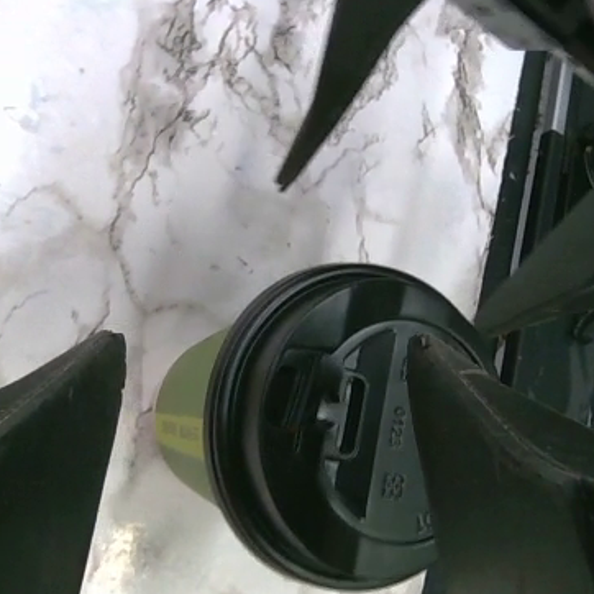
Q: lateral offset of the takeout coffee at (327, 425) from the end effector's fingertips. 0.6 inches to the right.
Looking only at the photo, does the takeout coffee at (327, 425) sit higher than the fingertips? No.
